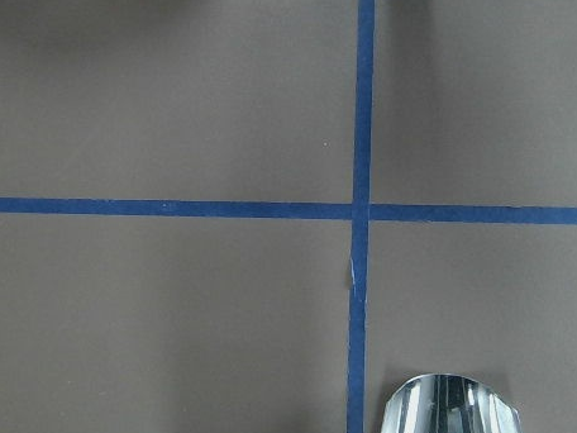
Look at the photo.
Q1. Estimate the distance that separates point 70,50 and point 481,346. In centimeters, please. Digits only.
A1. 31.8

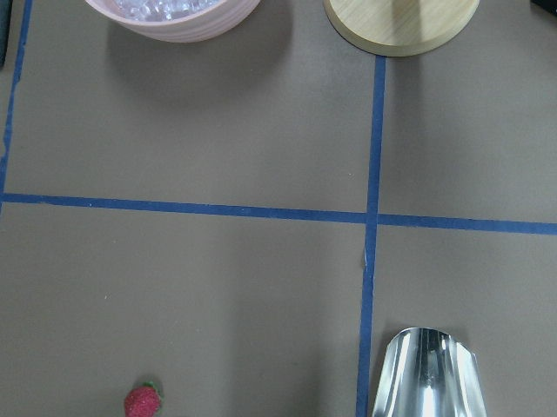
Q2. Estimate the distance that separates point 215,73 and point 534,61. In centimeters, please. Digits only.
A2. 30.1

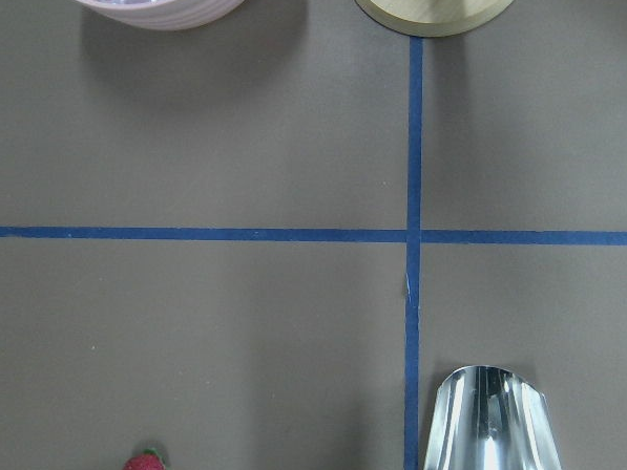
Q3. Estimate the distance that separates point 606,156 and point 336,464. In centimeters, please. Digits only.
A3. 29.9

